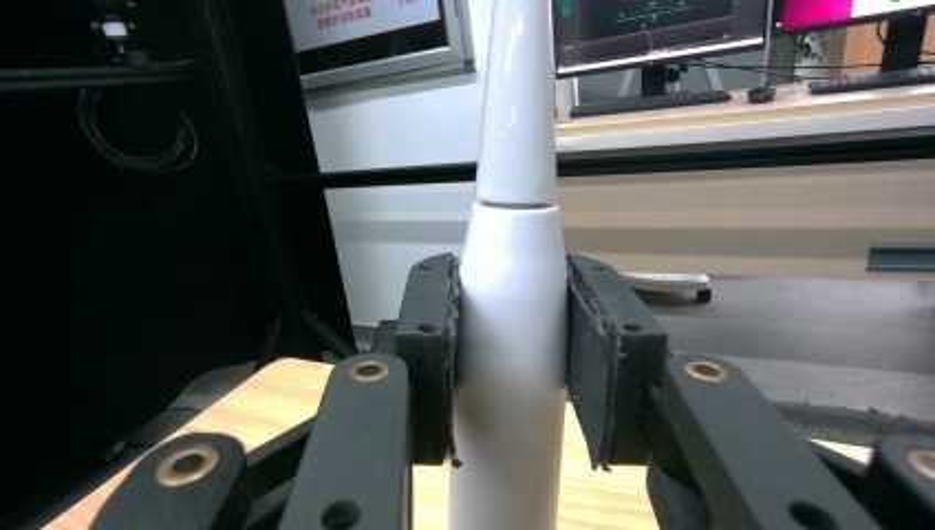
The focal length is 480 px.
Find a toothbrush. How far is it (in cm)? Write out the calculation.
Location: (512, 332)
Opposite edges: (461, 262), (565, 268)
Size in the image = sqrt((565 - 461)^2 + (268 - 262)^2) = 104 px
Actual size: about 2.1 cm
Distance from the camera = focal length * actual size / size in the image = 480 * 2.1 / 104 = 9.7 cm
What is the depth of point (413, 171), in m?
1.162
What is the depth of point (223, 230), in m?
1.442
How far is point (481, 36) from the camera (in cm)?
125.8
